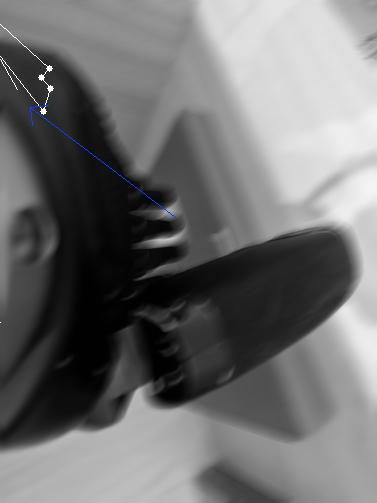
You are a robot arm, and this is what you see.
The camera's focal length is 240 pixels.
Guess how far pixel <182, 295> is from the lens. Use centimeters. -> 5.7 centimetres.
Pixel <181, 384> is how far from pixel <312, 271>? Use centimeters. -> 4.7 centimetres.
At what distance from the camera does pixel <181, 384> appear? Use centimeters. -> 5.3 centimetres.
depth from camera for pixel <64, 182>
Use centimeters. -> 4.9 centimetres.
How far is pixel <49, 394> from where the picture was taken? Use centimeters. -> 4.5 centimetres.
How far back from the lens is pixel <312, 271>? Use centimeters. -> 7.0 centimetres.
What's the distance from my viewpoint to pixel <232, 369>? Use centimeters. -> 5.5 centimetres.
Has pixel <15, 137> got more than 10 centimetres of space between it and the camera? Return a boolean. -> False
